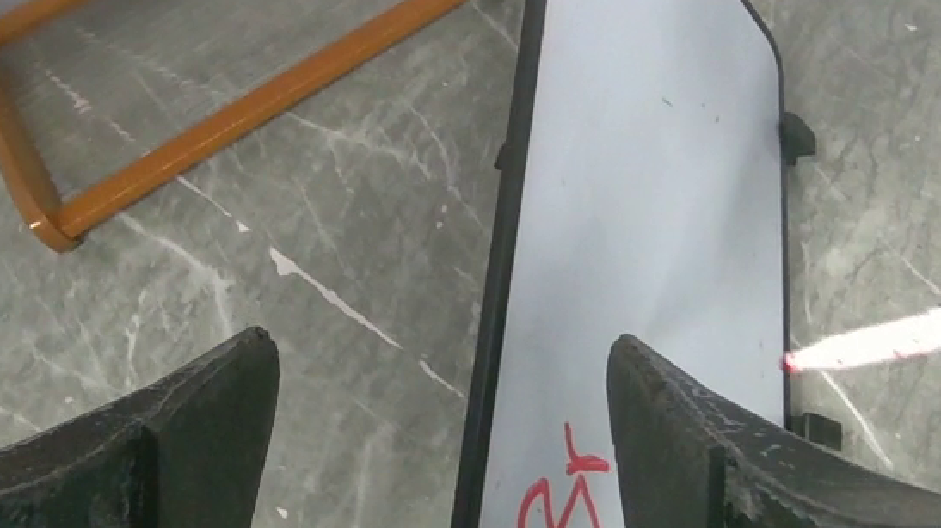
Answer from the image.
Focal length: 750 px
If the camera turned away from the whiteboard at (x=642, y=222) by mistake, from which edge of the view would the whiteboard at (x=642, y=222) leave, left or right?
1. left
2. right
2

To centre the whiteboard at (x=642, y=222) in the frame, would a left or right pan of the camera help?
1. left
2. right
2

